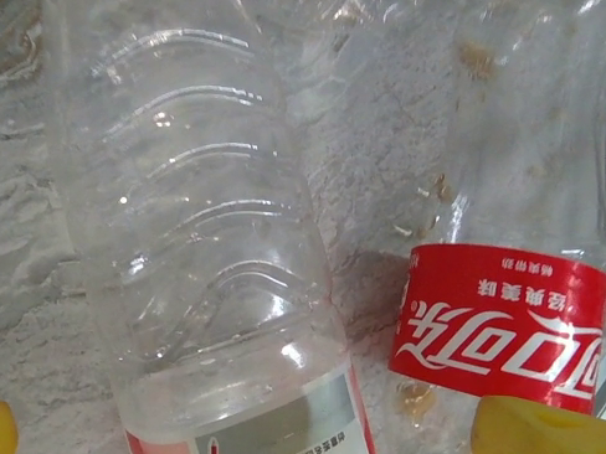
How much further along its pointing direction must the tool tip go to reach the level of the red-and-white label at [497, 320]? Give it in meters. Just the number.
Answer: 0.051
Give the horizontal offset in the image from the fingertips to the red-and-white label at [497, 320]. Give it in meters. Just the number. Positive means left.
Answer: -0.076
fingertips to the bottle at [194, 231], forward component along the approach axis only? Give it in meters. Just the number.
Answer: 0.086
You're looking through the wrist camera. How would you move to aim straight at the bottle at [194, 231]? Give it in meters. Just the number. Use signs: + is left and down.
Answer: [0.016, -0.003]
